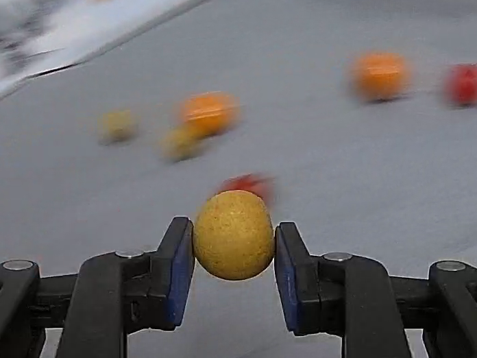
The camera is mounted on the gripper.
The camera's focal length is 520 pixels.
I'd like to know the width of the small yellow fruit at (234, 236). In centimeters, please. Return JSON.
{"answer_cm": 2.1}
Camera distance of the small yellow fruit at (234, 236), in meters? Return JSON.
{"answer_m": 0.130}
